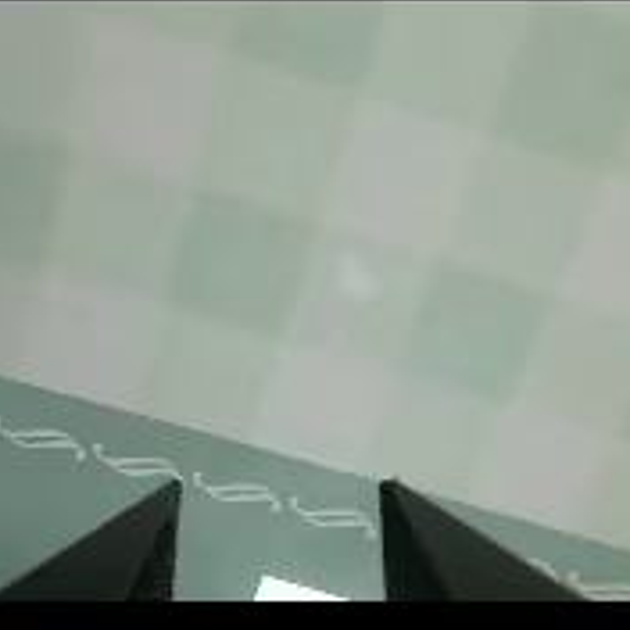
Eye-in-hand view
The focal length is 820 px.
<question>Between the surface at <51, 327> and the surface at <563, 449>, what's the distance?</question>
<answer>Just about 186 mm.</answer>
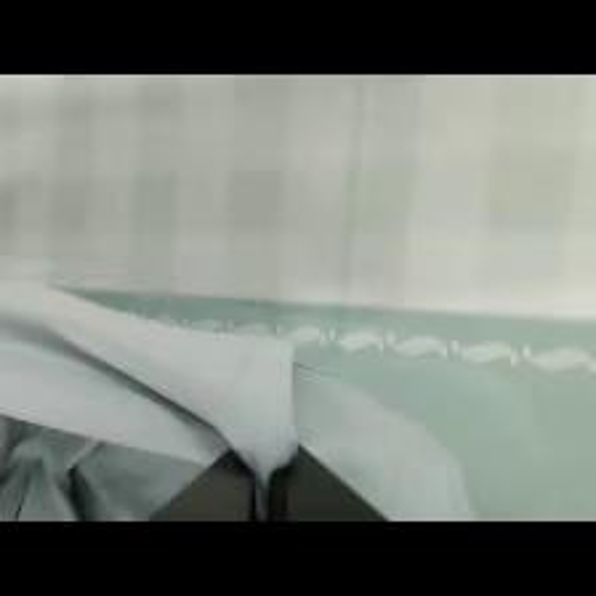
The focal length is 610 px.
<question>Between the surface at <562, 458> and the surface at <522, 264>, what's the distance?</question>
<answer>Just about 98 mm.</answer>
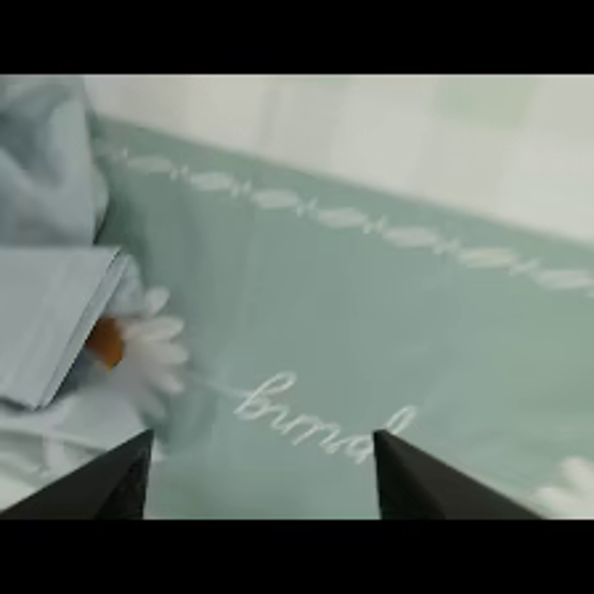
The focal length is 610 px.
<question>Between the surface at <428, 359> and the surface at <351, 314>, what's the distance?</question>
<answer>Just about 46 mm.</answer>
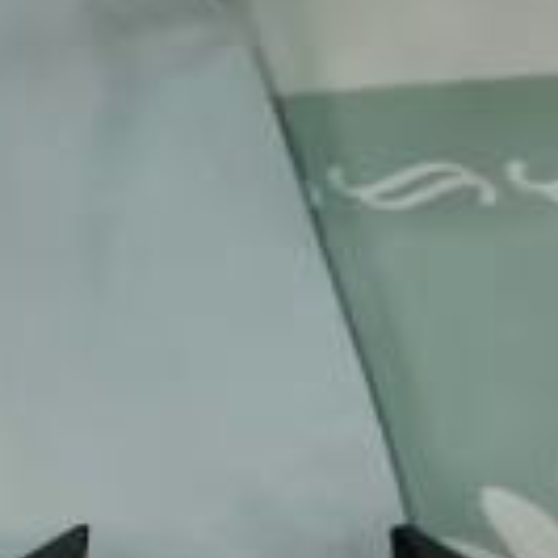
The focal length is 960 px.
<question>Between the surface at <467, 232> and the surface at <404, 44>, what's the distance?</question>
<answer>Just about 40 mm.</answer>
